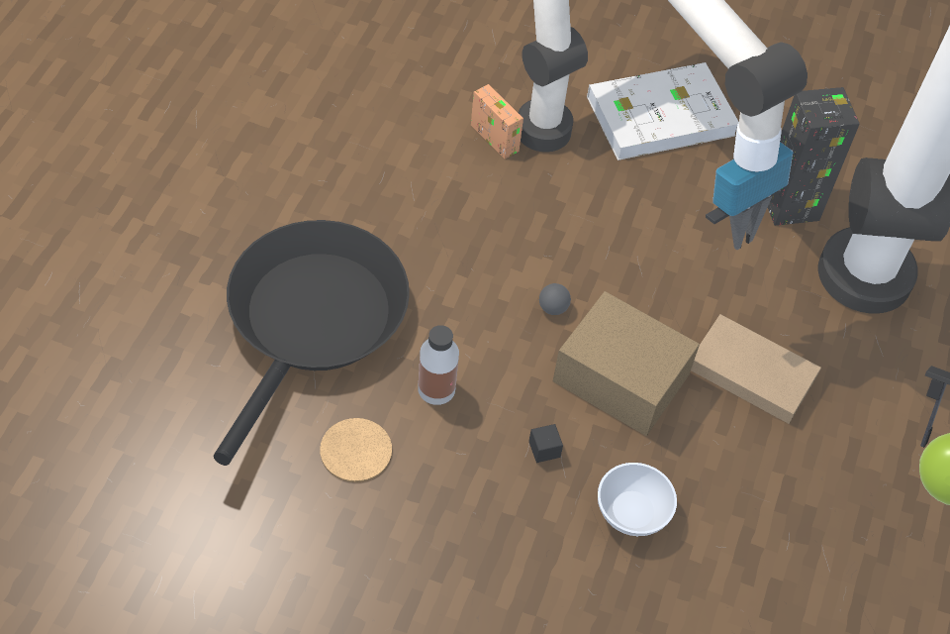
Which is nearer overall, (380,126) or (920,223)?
(920,223)

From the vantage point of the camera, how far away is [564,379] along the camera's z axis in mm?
1866

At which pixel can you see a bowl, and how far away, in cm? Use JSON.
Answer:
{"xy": [636, 498], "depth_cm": 178.9}

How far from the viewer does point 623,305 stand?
6.138 ft

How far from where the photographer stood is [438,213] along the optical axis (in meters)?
2.037

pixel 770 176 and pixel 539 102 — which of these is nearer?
pixel 770 176

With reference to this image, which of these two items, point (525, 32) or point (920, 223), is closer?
point (920, 223)

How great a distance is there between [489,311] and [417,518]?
0.328m

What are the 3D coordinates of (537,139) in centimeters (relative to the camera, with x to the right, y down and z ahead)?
(9.2, -25.9, 209.1)

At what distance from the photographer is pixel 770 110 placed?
1.649 m

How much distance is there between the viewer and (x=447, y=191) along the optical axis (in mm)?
2061

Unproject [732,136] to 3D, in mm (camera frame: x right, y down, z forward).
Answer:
(388, -272, 2158)

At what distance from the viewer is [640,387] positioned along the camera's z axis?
1.799 m

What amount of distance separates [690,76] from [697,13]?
0.531 m

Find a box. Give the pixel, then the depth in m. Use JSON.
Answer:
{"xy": [497, 121], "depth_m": 2.064}

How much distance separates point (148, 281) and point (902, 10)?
1.291m

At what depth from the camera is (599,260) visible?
200.7cm

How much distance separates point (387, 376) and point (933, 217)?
73.3 centimetres

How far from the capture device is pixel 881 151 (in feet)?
7.091
